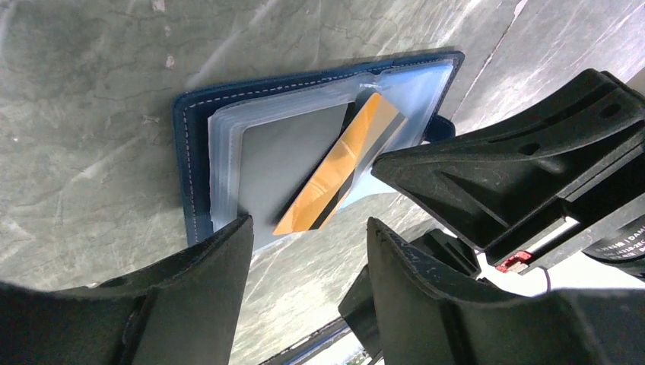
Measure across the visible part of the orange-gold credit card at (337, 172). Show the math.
Actual span ≈ 8.6 cm
Edge pixels: (291, 232), (391, 105)
Span in pixels = √((391 − 291)² + (232 − 105)²) = 162 px
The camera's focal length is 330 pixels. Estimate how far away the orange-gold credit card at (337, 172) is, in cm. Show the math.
Distance = focal length × actual span / span in pixels = 330 × 8.6 / 162 = 17.5 cm
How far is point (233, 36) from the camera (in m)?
0.10
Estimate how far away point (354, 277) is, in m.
0.38
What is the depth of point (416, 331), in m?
0.07
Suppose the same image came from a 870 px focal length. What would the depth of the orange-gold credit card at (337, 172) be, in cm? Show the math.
Distance = focal length × actual span / span in pixels = 870 × 8.6 / 162 = 46.2 cm
